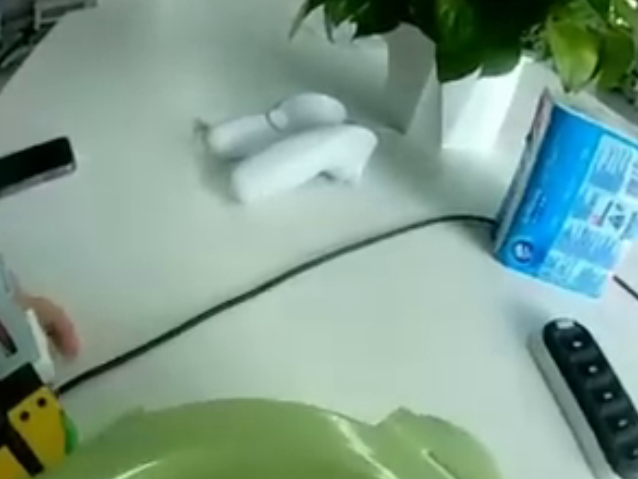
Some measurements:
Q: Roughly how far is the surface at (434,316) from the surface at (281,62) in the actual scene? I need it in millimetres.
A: About 530 millimetres, straight-line.
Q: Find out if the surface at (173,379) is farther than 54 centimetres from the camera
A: No.
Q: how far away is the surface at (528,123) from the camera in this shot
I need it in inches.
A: It's roughly 24.8 inches from the lens.
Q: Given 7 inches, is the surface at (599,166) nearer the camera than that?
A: No.
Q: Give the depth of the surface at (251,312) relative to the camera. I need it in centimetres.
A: Around 27.0 centimetres.
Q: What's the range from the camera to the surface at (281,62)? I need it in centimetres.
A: Close to 68.6 centimetres.
